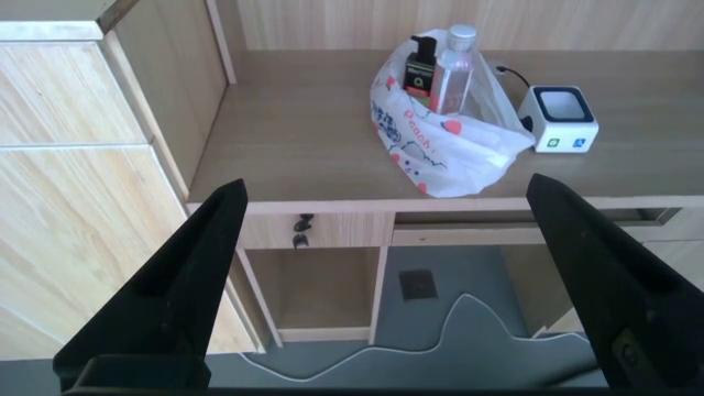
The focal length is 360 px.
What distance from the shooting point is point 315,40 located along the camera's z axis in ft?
2.501

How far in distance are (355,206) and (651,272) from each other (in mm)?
444

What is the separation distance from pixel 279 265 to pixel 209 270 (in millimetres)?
901

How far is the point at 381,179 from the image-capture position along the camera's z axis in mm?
545

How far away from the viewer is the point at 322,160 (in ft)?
1.869

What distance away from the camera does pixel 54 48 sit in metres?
0.344

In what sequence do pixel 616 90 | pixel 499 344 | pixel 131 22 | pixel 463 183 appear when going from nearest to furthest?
pixel 131 22
pixel 463 183
pixel 616 90
pixel 499 344

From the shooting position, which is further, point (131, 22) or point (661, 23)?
point (661, 23)

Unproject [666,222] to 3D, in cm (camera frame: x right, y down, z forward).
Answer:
(53.4, 2.3, 62.0)

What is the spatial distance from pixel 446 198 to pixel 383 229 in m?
0.120

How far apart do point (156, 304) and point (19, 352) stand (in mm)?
1151

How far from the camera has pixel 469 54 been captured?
0.486m

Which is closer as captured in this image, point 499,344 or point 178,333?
point 178,333

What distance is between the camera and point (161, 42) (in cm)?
43.8

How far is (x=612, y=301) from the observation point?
87 millimetres

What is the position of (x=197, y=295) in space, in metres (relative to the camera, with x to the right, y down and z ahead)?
(-0.040, 0.022, 0.094)

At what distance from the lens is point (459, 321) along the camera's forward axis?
108.1 centimetres

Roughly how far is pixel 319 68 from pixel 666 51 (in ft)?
2.551

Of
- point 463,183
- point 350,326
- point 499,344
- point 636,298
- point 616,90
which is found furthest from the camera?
point 499,344

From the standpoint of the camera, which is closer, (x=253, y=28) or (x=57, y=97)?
(x=57, y=97)

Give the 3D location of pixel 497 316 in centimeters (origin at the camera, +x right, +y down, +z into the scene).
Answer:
(43.7, 32.3, 109.5)

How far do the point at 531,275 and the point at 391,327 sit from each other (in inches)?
16.86

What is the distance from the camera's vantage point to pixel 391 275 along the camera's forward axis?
1.157 metres
